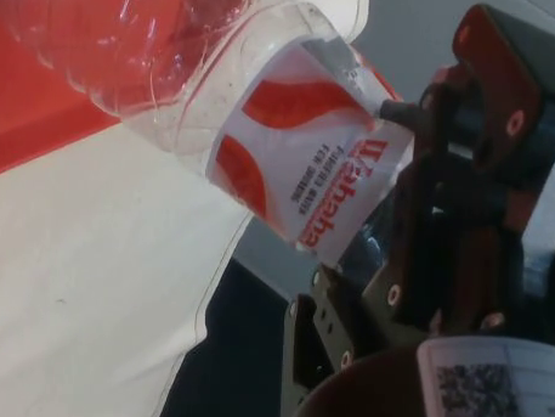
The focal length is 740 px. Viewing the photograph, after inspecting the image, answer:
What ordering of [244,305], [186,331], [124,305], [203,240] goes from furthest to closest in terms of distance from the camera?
[244,305], [186,331], [203,240], [124,305]

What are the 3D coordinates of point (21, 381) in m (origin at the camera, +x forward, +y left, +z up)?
(0.544, 0.187, -0.126)

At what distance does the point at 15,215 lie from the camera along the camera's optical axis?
403 millimetres

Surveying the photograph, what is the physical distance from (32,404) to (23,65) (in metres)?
0.35

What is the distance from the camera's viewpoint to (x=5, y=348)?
0.49 metres

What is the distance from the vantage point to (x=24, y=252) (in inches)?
17.11

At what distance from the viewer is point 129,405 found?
84.1cm

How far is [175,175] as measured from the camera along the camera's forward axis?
1.790ft

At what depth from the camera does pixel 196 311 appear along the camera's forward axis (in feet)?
2.69

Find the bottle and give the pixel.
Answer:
(214, 83)

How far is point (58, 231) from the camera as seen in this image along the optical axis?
1.485 ft

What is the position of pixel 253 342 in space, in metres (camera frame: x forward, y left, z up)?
(1.309, 0.043, -0.239)

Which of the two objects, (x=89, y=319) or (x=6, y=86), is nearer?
(x=6, y=86)

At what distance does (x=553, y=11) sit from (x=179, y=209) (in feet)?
2.45

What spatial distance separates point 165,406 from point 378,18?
721 mm

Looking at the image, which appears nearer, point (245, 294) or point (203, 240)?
point (203, 240)

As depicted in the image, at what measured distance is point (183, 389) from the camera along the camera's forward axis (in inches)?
48.33

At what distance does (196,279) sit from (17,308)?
11.30 inches
